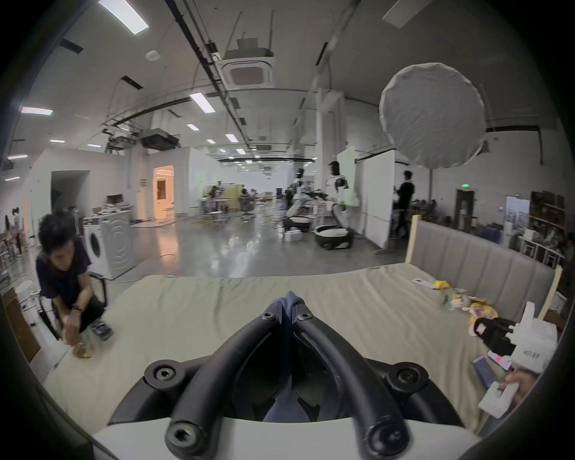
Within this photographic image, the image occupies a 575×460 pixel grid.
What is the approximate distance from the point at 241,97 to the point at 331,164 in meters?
5.299

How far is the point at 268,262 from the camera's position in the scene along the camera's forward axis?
2439 millimetres

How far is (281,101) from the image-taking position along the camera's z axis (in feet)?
17.938

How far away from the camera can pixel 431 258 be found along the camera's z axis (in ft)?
3.075

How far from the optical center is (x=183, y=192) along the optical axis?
584.0cm

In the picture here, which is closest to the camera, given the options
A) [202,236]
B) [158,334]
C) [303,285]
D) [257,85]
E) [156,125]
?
[158,334]

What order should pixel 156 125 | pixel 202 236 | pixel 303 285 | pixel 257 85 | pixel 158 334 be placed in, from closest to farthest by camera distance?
pixel 158 334 < pixel 303 285 < pixel 257 85 < pixel 202 236 < pixel 156 125

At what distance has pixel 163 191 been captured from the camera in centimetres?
581.1

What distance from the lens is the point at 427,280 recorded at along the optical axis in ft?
2.582

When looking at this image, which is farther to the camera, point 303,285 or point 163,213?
point 163,213

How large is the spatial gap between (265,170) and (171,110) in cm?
475.2

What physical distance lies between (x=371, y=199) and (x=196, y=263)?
3.473 m

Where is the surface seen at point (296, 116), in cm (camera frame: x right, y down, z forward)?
(35.2, -488.0, 623.2)

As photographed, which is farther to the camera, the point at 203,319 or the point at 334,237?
the point at 334,237

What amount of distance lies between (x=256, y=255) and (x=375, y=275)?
2.068 meters

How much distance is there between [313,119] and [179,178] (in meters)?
5.871

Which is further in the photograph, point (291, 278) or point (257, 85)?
point (257, 85)

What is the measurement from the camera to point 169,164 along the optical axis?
5.529 metres

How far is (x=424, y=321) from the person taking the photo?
492 mm

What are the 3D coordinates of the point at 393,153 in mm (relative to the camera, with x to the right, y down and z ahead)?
(1755, -1284, 2313)

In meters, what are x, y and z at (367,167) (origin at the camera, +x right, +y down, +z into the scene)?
(1.752, -1.399, 3.339)

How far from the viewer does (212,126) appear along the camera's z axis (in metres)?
5.836

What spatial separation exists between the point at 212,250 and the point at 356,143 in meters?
6.975
